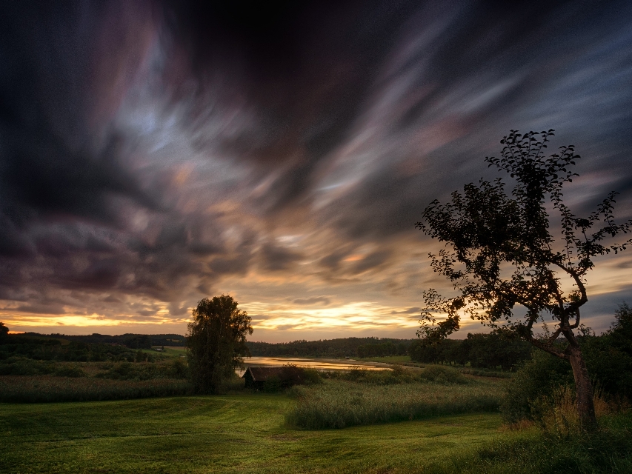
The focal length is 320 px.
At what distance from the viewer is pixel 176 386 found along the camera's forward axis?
4631 cm

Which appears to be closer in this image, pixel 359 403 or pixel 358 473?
pixel 358 473

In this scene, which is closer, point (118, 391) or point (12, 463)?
point (12, 463)

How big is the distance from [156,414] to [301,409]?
15428 mm

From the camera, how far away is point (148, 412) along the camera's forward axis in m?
31.4

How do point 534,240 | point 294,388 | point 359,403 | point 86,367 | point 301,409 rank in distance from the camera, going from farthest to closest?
point 86,367, point 294,388, point 359,403, point 301,409, point 534,240

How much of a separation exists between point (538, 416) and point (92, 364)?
92.5 m

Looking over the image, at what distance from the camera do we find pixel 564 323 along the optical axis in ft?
36.8

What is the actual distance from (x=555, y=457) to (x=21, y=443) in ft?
81.2

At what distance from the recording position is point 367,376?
221 ft

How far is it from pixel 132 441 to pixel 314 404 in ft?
44.6

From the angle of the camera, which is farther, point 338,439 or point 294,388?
point 294,388

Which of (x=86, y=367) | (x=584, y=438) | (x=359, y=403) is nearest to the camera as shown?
(x=584, y=438)

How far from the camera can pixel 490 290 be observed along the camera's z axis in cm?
1197

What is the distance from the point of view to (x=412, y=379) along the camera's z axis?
65905mm

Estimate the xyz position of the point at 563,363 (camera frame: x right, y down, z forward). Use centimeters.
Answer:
(1414, 728, 1923)

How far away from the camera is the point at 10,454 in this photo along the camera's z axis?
586 inches

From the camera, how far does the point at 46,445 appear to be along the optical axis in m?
16.9

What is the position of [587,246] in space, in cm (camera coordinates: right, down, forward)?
(889, 34, 1105)

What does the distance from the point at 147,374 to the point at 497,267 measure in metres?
65.8

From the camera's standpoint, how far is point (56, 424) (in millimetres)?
22678

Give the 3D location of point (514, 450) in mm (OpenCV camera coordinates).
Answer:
(6271, 6805, 10570)

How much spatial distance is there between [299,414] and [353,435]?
606 cm
